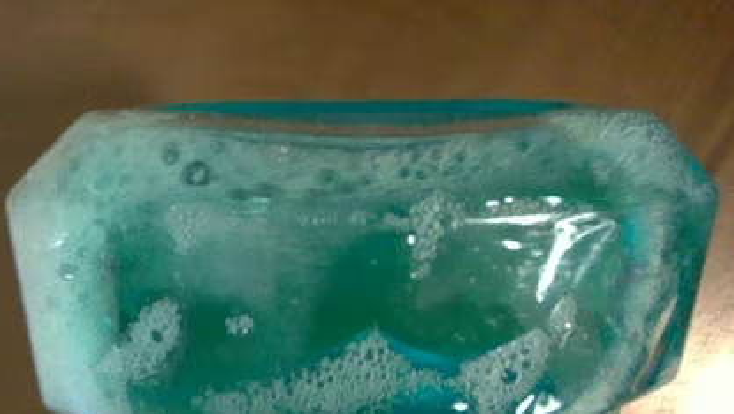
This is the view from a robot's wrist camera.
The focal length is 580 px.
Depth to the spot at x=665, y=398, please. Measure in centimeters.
19.4 cm
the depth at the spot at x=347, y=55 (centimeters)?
19.6 cm
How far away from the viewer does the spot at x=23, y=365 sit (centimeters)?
17.8 cm
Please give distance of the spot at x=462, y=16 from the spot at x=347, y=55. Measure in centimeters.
4.2 cm
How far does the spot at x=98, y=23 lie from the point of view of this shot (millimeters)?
190 mm
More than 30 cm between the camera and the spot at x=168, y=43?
No
